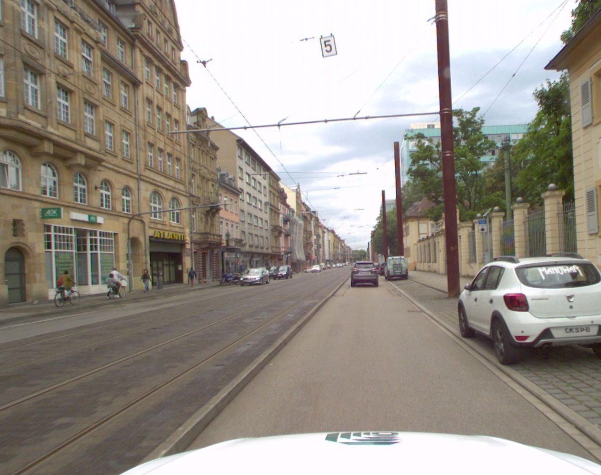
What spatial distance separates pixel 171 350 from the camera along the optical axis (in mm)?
7973

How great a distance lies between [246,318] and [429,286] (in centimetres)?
1582

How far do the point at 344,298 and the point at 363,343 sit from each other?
11.6m

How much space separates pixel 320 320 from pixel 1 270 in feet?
56.3

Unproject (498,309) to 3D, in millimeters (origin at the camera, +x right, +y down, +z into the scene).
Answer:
(2954, 1056, 6242)

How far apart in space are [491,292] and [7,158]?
24.1 metres

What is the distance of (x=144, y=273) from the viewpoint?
33.5 meters

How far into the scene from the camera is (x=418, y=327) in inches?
408

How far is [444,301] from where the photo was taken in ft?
54.0

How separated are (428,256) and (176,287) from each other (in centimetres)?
2798

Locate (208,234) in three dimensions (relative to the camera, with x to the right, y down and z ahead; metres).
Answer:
(-8.78, -0.23, 46.33)

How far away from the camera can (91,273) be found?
29.1 meters

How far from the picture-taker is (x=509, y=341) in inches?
234

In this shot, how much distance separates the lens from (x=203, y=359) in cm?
712

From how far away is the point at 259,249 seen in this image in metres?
72.2

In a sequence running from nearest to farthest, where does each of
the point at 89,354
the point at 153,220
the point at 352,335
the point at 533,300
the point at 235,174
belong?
1. the point at 533,300
2. the point at 89,354
3. the point at 352,335
4. the point at 153,220
5. the point at 235,174

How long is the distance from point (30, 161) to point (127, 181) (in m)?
9.27

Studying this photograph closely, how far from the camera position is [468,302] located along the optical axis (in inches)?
320

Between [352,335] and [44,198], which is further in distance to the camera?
[44,198]

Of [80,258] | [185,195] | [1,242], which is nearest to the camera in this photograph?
[1,242]

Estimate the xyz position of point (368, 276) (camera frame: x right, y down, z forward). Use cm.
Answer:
(454, 248, 2802)

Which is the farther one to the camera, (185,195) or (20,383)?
(185,195)

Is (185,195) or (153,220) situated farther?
(185,195)
